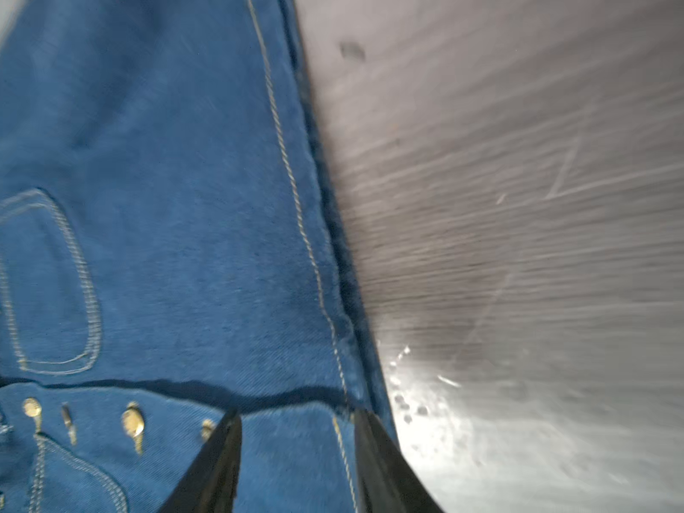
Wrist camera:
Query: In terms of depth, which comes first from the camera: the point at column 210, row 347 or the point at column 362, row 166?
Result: The point at column 362, row 166 is closer to the camera.
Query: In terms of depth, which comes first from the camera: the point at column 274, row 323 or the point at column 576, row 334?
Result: The point at column 576, row 334 is closer to the camera.
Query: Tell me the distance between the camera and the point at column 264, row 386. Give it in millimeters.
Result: 135 mm.
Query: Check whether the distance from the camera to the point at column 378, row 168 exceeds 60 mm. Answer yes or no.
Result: Yes.
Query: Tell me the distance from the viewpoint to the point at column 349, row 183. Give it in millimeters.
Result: Close to 119 mm.
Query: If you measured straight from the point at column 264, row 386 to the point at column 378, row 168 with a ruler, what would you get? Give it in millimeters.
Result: Somewhere around 107 mm.
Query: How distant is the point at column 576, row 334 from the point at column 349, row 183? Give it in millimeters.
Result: Roughly 89 mm in a straight line.
